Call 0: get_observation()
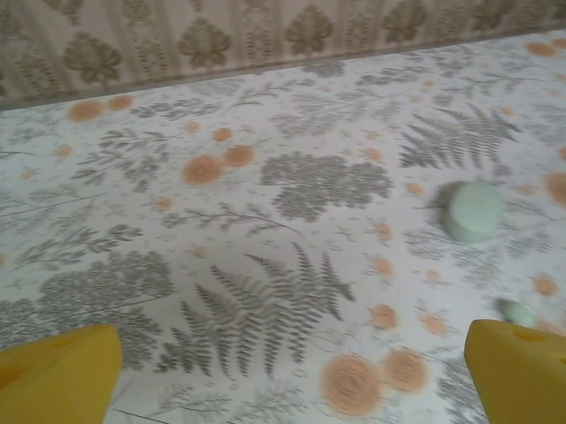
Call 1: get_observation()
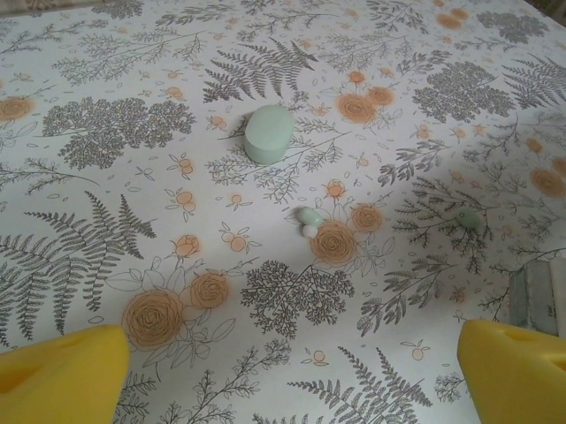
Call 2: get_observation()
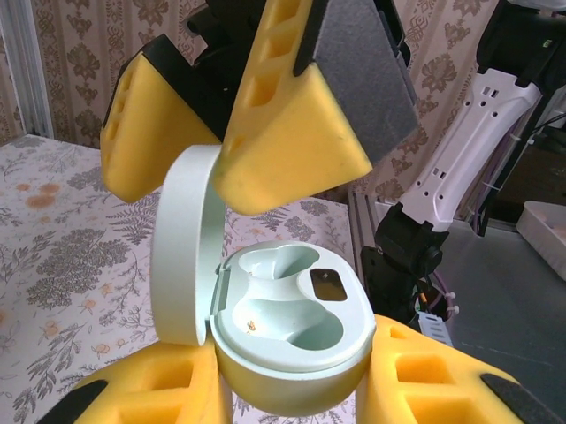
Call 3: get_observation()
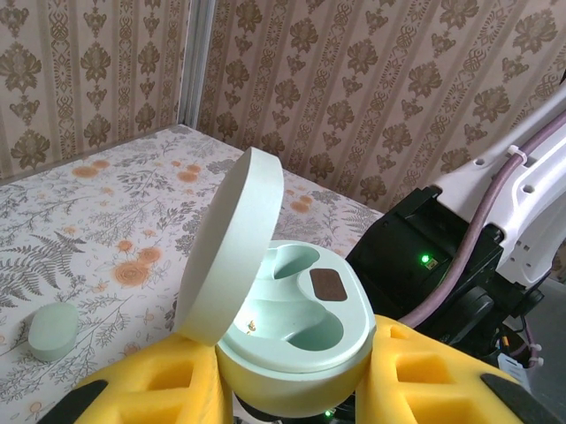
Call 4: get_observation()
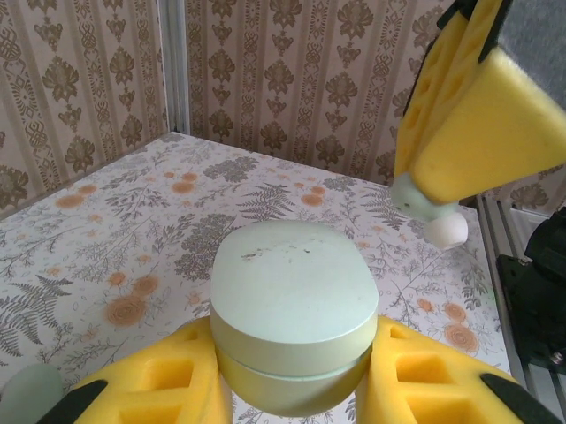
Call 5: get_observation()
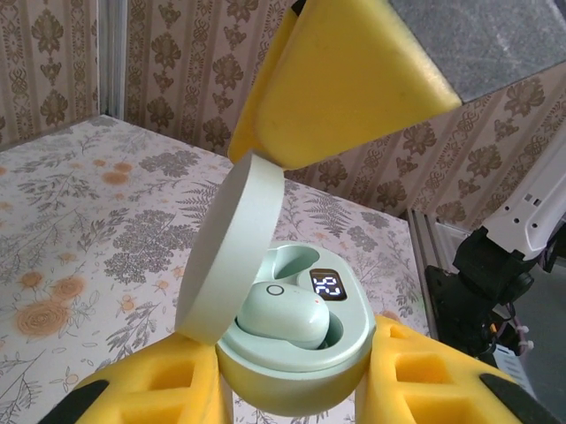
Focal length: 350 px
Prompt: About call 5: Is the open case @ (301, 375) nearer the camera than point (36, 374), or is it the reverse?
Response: The open case @ (301, 375).

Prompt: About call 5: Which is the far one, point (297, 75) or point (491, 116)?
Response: Point (491, 116).

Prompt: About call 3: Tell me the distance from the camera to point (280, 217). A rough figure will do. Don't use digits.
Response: Sixty-seven centimetres.

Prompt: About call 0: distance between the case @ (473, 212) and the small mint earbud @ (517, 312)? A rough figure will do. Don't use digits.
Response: Nine centimetres.

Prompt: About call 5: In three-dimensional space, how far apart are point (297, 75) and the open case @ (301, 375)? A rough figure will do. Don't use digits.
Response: Six centimetres.

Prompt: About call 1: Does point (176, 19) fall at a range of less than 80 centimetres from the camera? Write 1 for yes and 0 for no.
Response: 1

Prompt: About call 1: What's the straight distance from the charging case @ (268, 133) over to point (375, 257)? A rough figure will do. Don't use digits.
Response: Fourteen centimetres.

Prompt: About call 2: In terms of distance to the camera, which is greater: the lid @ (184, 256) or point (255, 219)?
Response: Point (255, 219).

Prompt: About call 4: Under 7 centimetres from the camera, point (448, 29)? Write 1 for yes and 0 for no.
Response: 0

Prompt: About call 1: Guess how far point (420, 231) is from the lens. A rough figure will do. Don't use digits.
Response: Thirty-one centimetres.

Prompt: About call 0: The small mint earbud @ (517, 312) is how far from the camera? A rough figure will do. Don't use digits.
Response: Twenty-six centimetres.

